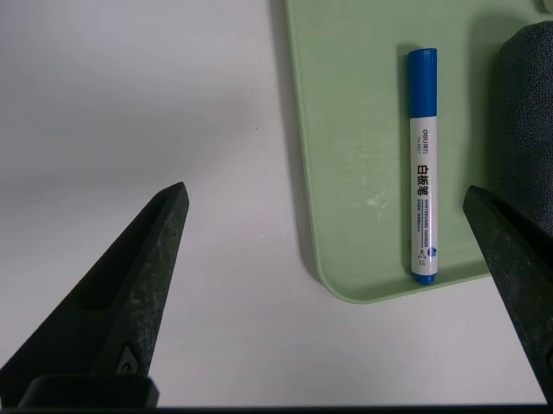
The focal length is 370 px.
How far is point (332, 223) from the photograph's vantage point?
0.231 m

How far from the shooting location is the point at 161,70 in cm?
20.1

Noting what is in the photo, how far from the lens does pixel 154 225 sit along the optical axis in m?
0.101

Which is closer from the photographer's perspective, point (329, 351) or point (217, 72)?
point (217, 72)

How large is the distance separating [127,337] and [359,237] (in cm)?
17.9

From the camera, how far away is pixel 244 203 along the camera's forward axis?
0.222 meters

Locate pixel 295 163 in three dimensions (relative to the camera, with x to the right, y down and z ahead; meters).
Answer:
(0.012, -0.026, 0.222)

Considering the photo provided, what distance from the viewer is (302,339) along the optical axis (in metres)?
0.246

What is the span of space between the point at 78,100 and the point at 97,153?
0.028m

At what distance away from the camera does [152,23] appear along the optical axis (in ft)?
0.644

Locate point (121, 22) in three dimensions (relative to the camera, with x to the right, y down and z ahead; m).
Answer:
(-0.079, -0.095, 0.194)

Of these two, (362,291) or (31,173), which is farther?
(362,291)

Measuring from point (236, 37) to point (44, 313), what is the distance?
0.190 m

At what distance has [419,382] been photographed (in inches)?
10.64

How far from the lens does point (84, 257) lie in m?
0.214

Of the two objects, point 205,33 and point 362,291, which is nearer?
point 205,33

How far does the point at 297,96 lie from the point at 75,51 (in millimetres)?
116
